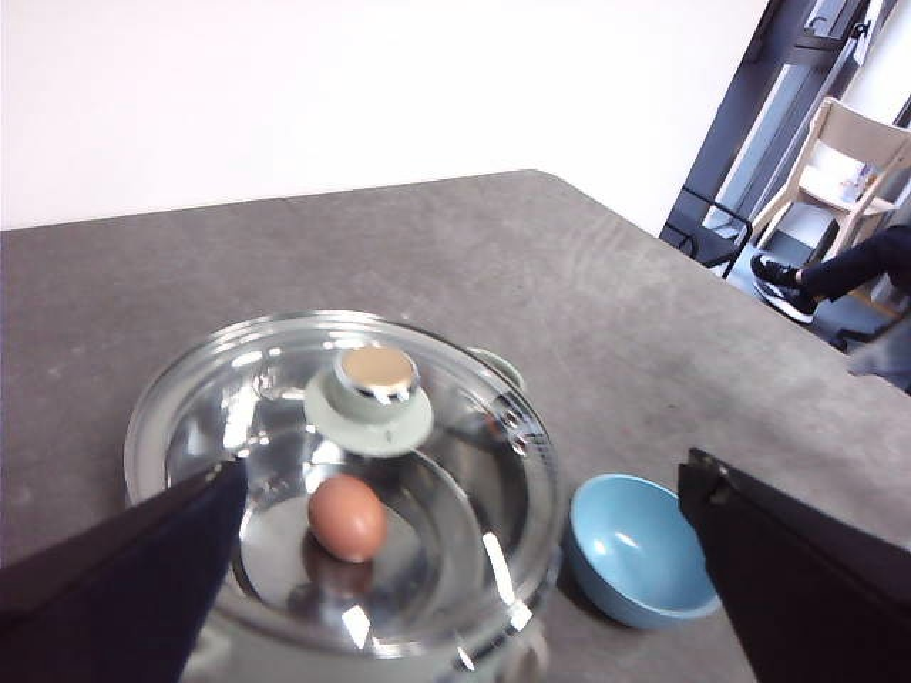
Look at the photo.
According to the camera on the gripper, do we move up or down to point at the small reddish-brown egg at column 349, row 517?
down
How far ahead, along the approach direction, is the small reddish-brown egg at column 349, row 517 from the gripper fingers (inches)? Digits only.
8.5
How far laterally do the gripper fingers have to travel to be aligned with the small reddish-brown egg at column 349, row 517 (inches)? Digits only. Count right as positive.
-2.8
